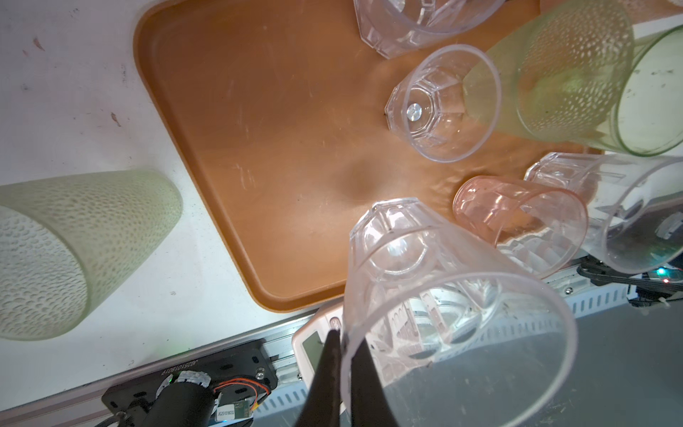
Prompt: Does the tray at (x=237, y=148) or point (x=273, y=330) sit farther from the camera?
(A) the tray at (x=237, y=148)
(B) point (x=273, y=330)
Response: (B) point (x=273, y=330)

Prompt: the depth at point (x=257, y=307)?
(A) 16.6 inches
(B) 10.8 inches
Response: (B) 10.8 inches

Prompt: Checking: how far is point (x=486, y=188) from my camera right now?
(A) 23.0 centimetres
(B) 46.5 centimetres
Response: (A) 23.0 centimetres

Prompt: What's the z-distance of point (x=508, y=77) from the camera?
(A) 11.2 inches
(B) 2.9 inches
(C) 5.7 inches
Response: (C) 5.7 inches

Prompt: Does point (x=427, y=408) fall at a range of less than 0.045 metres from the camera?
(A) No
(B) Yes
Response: (A) No

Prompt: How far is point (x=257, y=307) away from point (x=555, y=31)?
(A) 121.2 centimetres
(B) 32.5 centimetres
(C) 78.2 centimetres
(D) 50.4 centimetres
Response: (B) 32.5 centimetres

